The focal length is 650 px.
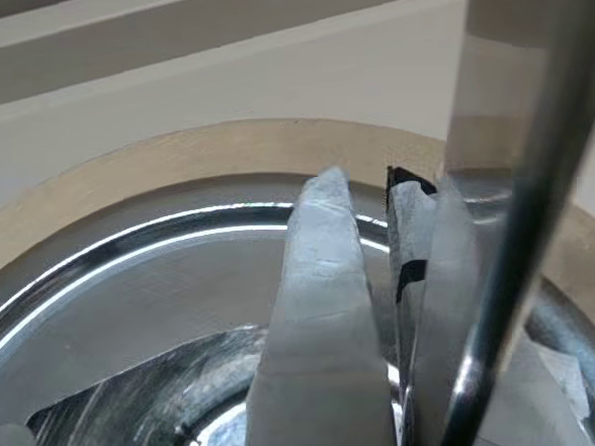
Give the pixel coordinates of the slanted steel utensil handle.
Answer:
[540,56]

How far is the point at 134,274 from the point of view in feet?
0.721

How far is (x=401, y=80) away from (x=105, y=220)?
120 mm

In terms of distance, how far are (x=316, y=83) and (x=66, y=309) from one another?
122 millimetres

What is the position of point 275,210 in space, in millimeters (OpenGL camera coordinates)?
(-7, 4, -222)

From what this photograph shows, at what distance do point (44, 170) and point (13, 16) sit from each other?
58mm

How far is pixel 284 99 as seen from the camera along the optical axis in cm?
25.0

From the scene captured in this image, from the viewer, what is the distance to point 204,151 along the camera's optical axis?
236mm

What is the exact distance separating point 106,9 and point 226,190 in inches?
3.22

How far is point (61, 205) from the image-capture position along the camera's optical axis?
9.00 inches

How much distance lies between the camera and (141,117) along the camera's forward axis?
0.252 meters

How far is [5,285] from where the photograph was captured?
217 mm

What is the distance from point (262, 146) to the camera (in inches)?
9.24

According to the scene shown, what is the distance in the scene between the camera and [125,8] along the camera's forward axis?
9.49 inches

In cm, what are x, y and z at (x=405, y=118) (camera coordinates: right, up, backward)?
(4.0, 3.9, -24.2)
